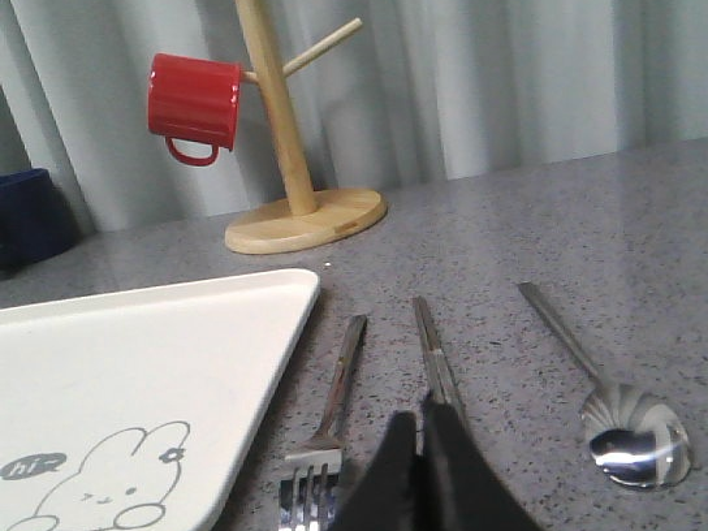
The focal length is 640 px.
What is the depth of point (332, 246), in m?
0.52
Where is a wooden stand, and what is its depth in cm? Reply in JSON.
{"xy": [305, 220], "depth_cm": 56.8}
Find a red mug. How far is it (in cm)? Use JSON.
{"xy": [191, 93], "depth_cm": 49.9}
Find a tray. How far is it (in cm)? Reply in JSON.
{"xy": [137, 392], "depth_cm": 35.2}
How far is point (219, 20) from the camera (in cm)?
61.3
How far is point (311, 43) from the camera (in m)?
0.62
